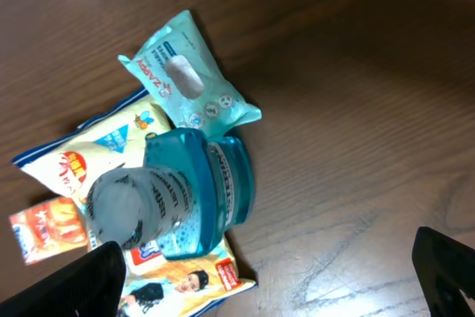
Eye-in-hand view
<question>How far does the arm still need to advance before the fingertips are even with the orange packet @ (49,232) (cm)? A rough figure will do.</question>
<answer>Around 15 cm.</answer>
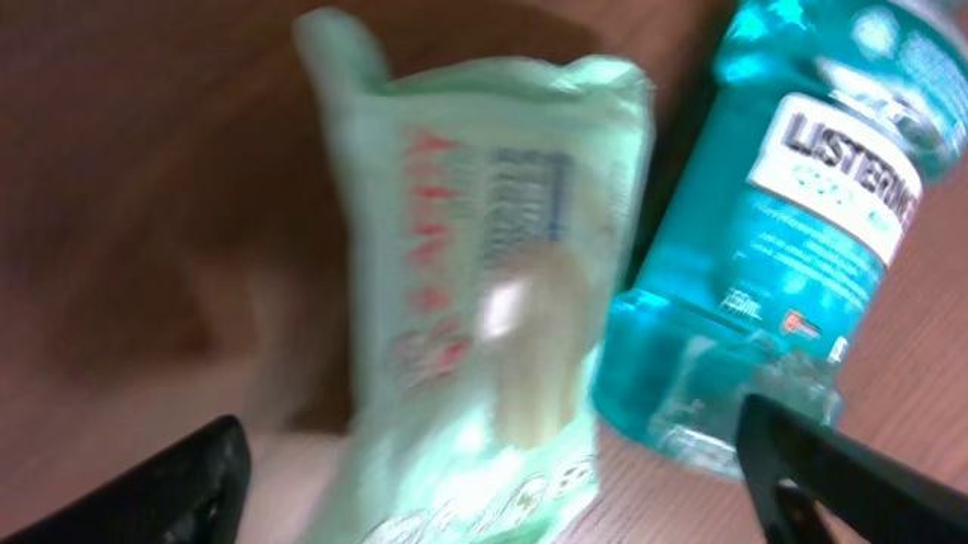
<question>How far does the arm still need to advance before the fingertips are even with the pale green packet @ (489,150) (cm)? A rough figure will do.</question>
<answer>Around 2 cm.</answer>
